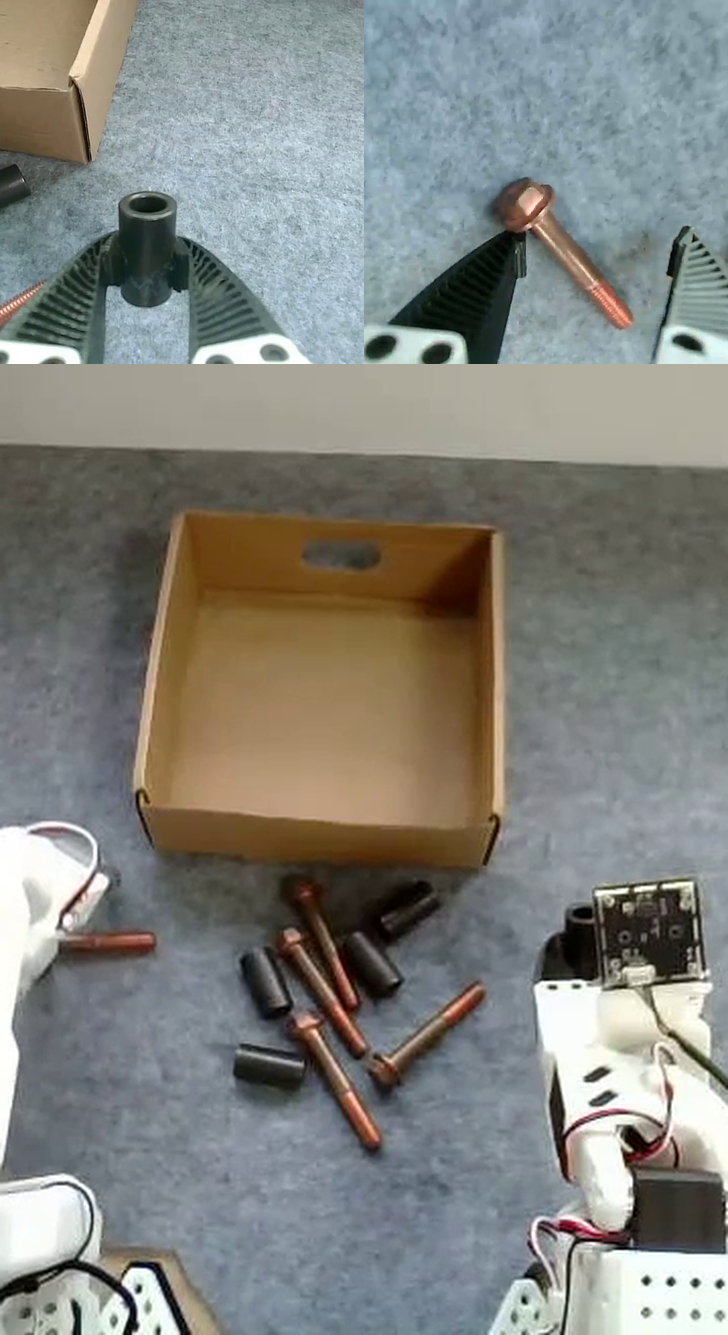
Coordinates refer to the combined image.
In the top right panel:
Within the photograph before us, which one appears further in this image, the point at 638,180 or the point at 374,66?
the point at 638,180

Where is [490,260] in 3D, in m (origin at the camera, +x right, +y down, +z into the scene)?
(-0.017, 0.024, 0.104)

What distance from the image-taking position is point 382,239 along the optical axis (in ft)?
0.370

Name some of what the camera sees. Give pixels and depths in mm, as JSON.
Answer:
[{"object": "copper bolt", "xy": [558, 246], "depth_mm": 114}]

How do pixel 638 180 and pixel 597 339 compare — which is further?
pixel 597 339

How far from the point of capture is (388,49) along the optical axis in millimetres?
92

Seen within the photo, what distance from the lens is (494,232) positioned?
4.59 inches

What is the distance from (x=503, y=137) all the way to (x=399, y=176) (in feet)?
0.114

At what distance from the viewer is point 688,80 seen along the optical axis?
10.6 cm

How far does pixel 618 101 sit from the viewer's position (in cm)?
10.6

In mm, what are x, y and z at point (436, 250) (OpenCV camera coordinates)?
(-37, 23, 116)

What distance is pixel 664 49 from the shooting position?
0.102m

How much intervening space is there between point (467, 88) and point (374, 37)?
0.089 feet

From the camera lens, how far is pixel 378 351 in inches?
2.84

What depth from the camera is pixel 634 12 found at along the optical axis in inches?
3.84

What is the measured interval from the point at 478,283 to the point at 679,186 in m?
0.073

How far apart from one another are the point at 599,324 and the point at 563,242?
1.70 inches
